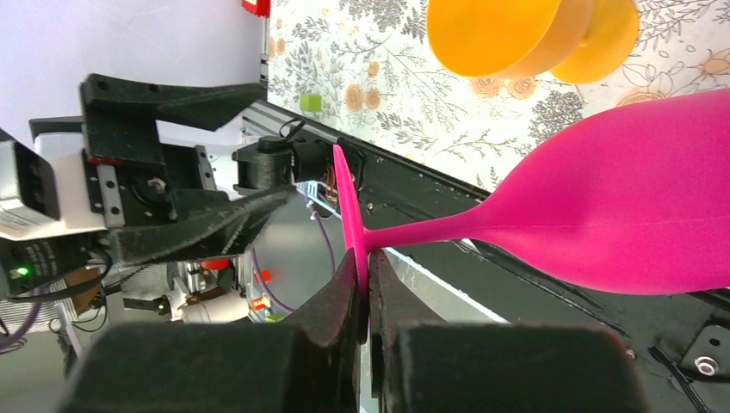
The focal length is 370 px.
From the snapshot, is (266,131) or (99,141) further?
(266,131)

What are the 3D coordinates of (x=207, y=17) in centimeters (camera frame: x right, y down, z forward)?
(-30.6, -36.6, 69.9)

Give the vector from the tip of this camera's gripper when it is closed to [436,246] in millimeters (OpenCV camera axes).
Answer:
(89, 28, 330)

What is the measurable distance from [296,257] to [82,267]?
1.578ft

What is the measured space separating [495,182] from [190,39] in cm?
62.6

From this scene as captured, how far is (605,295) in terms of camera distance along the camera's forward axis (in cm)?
34.2

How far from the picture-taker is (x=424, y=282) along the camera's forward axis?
507mm

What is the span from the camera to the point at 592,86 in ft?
1.05

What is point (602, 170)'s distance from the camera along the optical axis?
0.12 m

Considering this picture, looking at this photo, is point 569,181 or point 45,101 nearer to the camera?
point 569,181

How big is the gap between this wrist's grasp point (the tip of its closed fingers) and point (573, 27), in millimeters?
182

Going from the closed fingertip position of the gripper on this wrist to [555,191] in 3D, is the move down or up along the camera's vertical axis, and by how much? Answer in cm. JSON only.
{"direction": "up", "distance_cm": 2.5}

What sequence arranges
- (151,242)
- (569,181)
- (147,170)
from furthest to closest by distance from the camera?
(147,170) > (151,242) > (569,181)

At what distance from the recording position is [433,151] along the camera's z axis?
1.513ft

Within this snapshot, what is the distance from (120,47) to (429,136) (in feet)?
1.84

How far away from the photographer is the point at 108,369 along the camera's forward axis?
32mm

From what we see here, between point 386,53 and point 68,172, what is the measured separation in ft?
1.23

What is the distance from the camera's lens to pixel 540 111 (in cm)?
35.8

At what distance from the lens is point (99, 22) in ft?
1.97

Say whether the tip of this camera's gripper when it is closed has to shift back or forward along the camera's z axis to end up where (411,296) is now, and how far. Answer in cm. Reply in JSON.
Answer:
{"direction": "back", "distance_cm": 5.4}

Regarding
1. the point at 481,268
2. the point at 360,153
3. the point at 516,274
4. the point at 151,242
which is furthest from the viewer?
the point at 360,153

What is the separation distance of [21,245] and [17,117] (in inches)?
18.87

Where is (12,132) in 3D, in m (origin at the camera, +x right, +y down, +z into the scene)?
(-0.564, -0.125, 0.584)

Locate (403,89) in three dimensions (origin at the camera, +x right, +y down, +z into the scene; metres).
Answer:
(0.045, -0.155, 0.477)

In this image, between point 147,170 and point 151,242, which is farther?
point 147,170

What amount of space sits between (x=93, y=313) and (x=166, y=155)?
65.2 centimetres

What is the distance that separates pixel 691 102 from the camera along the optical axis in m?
0.12
